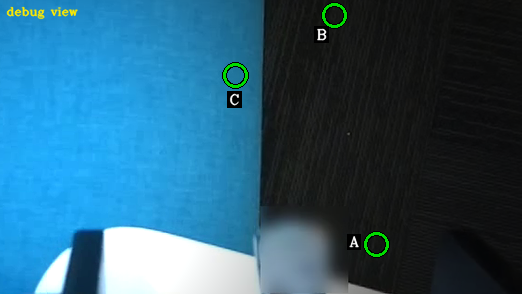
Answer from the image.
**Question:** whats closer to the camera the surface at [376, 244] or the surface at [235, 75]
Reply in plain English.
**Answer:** The surface at [235, 75] is nearer the lens.

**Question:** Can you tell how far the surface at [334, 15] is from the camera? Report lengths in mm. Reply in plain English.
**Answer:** It's 960 mm away.

